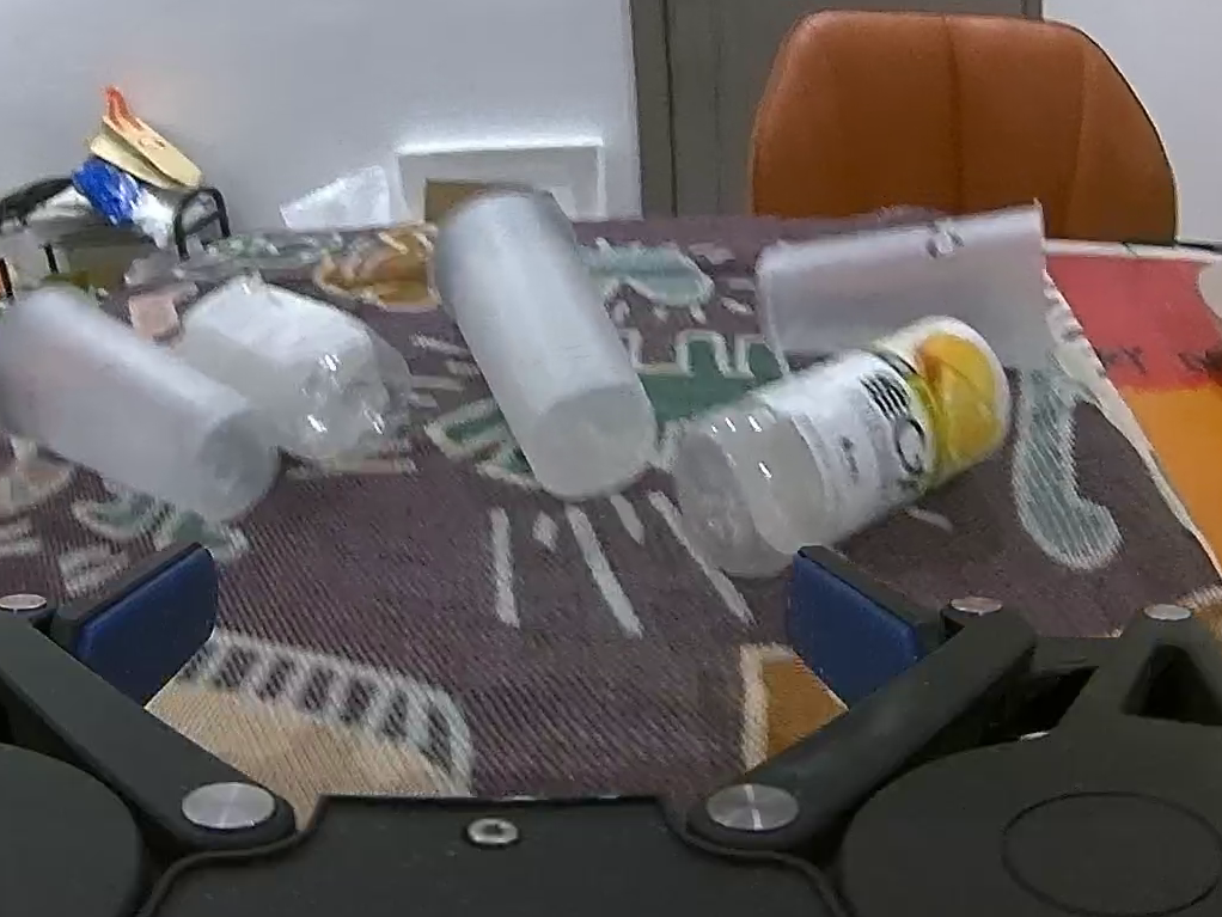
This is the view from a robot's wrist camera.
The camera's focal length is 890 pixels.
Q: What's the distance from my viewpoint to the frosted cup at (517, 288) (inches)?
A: 15.6 inches from the camera.
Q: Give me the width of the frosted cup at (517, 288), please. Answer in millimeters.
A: 58 millimeters or so.
